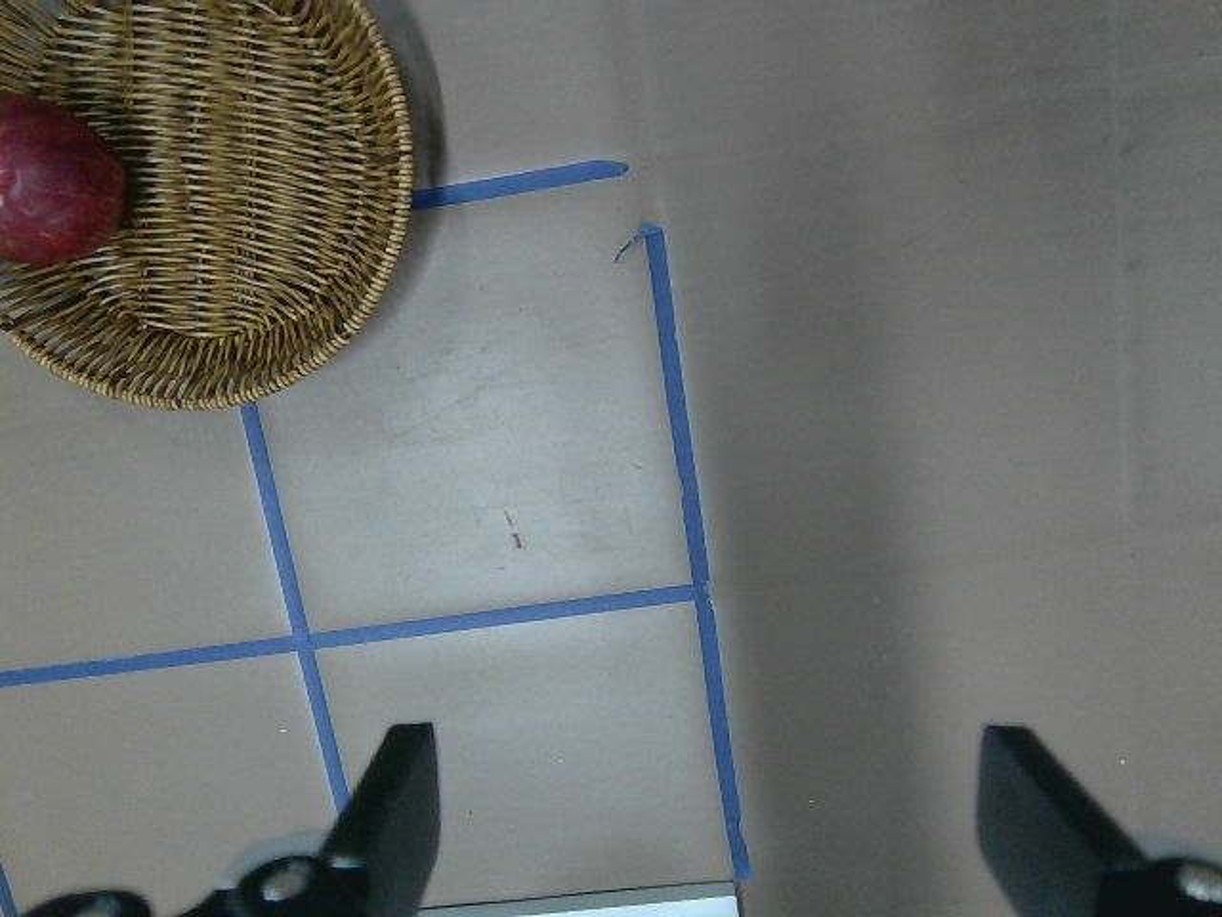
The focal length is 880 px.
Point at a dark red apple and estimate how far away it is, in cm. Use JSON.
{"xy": [52, 182], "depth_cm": 41.8}
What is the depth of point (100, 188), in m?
0.433
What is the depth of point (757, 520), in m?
0.495
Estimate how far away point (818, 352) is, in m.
0.474
